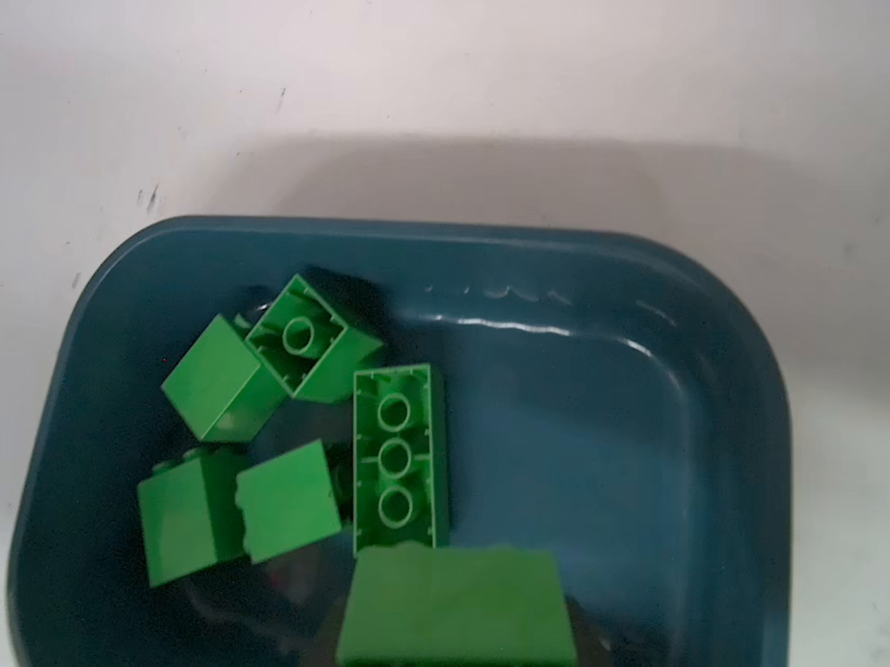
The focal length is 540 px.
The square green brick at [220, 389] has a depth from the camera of 22 cm.
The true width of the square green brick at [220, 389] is 4 cm.
